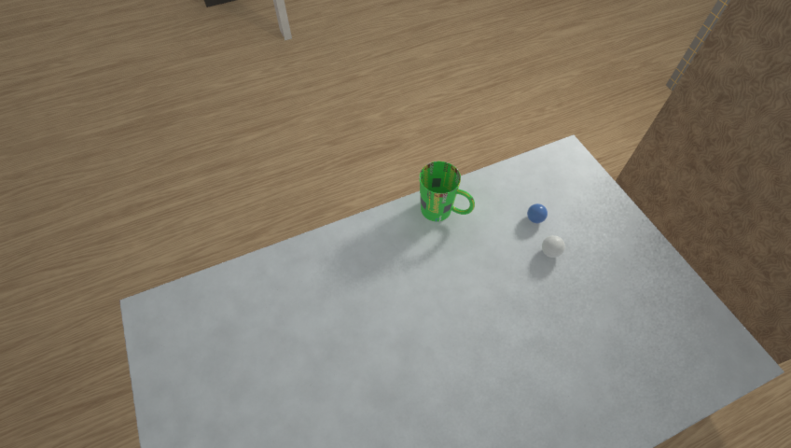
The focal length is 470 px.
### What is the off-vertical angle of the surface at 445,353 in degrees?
90°.

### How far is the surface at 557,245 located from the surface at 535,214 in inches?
3.2 inches.

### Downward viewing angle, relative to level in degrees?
57°.

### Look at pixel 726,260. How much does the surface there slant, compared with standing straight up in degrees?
0°.

